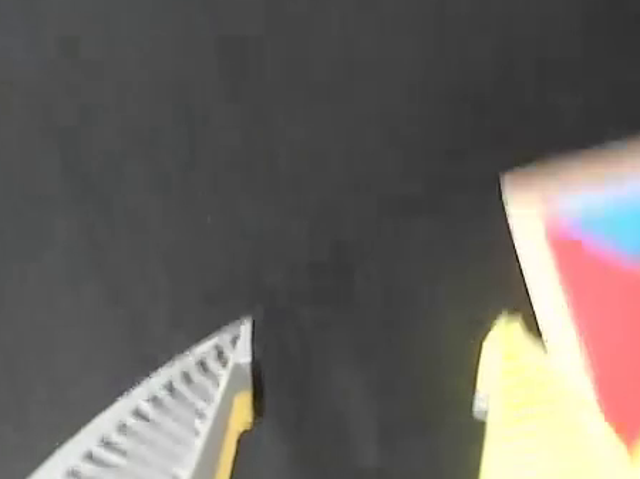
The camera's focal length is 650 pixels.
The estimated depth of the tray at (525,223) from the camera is 0.228 m.
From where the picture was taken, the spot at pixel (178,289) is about 0.241 m away.
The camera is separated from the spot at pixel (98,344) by 0.244 m.
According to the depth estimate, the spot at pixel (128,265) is 0.242 m from the camera.
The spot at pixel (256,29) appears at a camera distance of 0.237 m.
